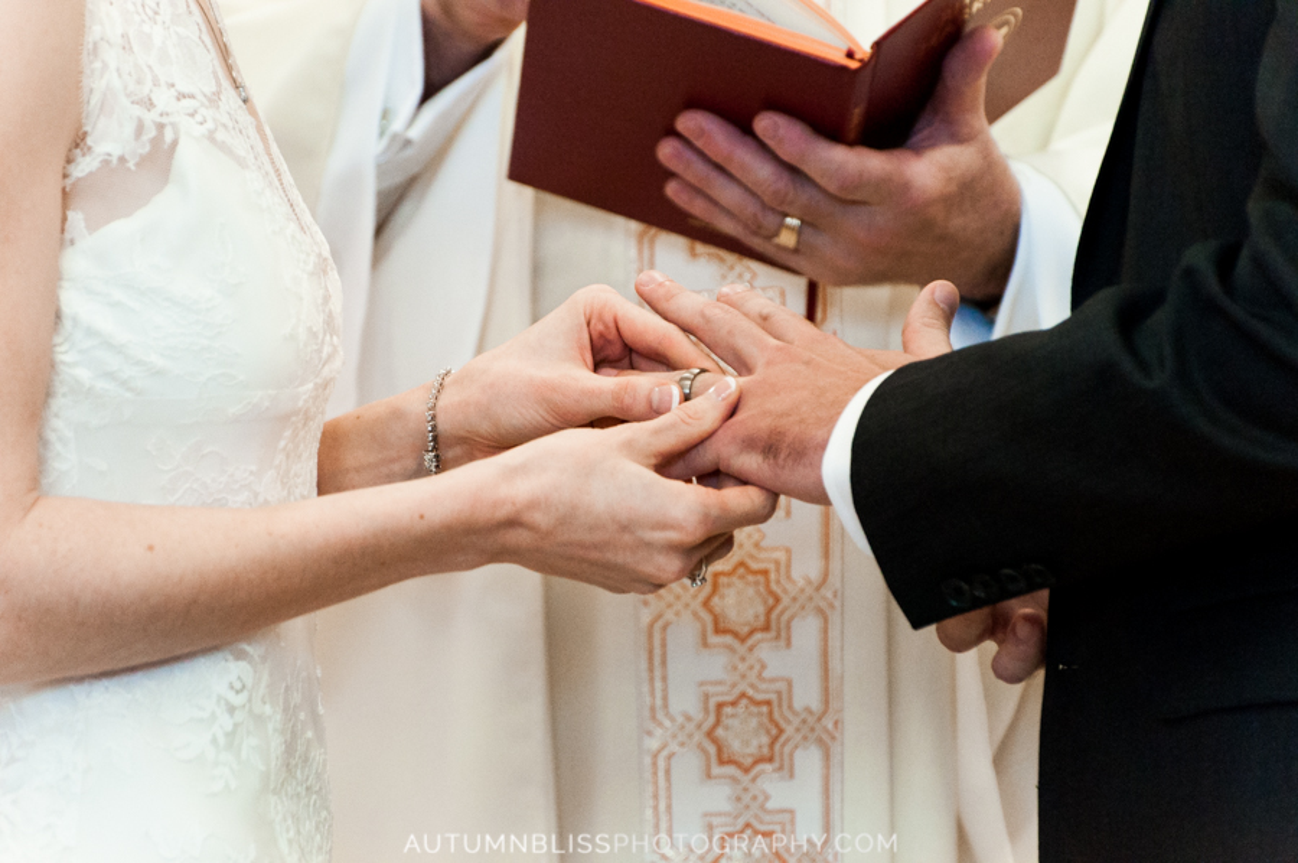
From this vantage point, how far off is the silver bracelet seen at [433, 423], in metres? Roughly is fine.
Estimated at 0.82 metres.
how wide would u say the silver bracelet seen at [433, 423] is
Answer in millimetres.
Around 6 millimetres, I'd say.
